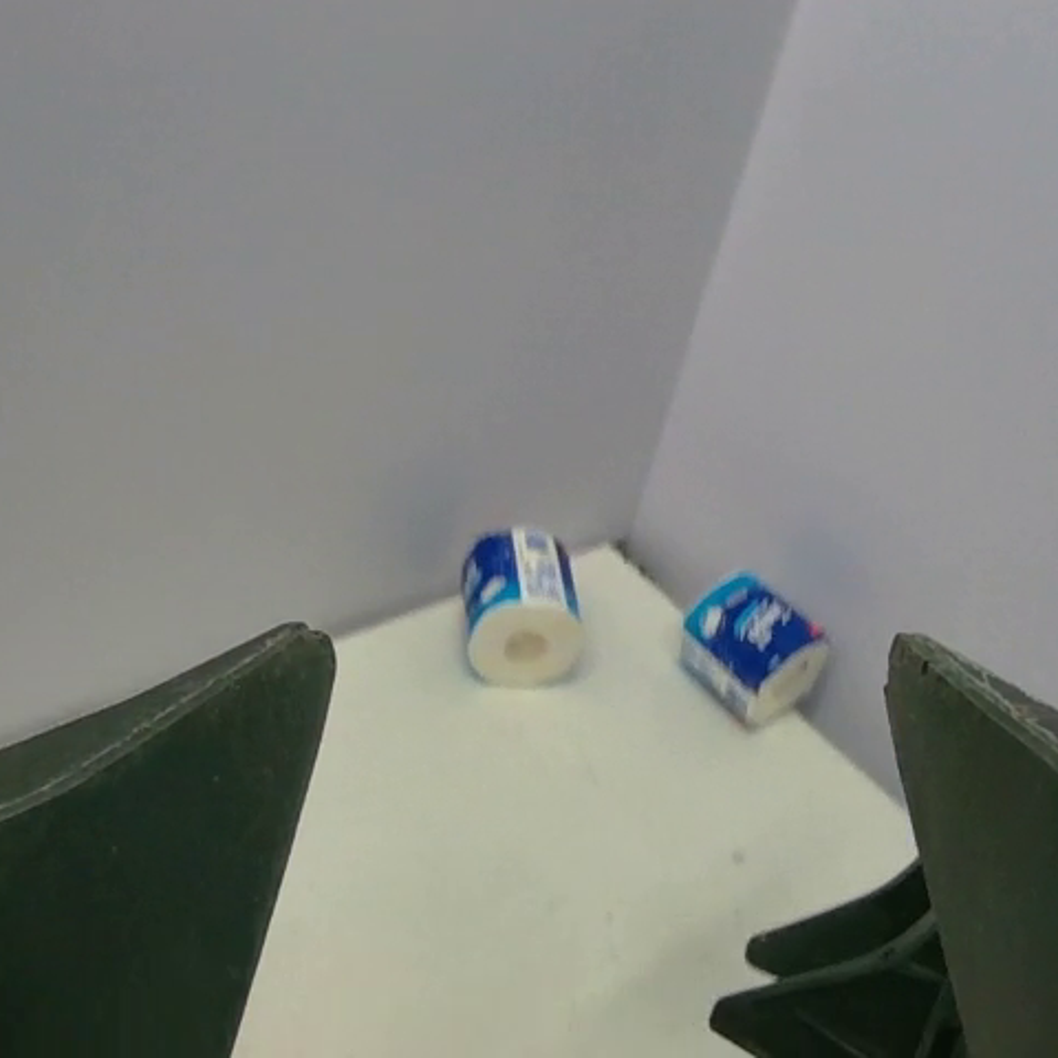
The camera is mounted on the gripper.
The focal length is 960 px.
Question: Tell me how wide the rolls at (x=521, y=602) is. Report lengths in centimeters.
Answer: approximately 10.6 centimeters

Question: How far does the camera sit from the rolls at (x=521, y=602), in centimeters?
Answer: approximately 84.8 centimeters

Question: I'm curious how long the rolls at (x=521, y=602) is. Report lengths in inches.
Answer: approximately 5.9 inches

